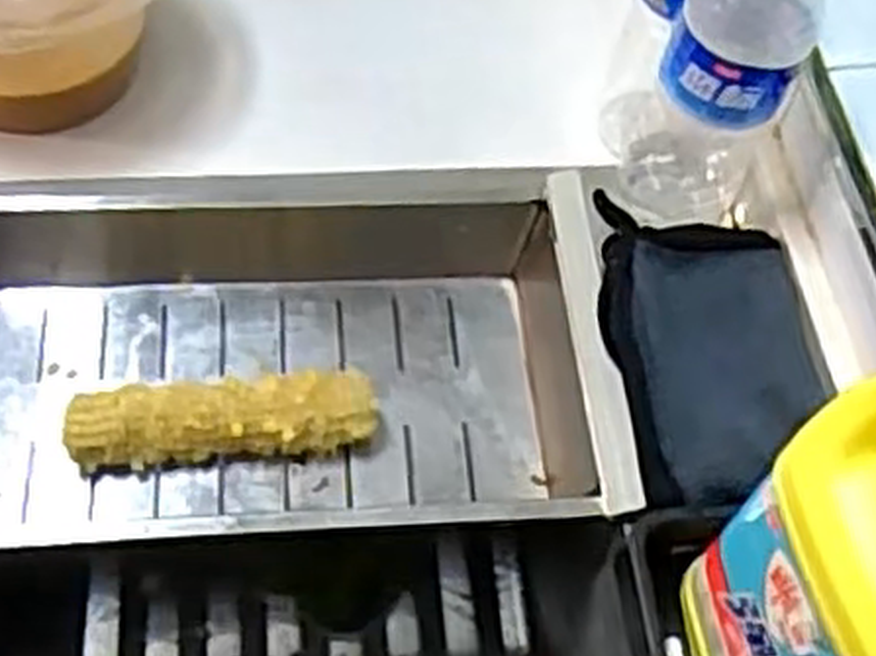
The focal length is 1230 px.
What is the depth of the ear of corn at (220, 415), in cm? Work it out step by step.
Endpoints: (62, 434), (379, 409)
Actual span ≈ 16.6 cm
Span in pixels = √((379 - 62)² + (434 - 409)²) = 318 px
Depth = focal length · actual span / span in pixels = 1230 · 16.6 / 318 = 64.2 cm
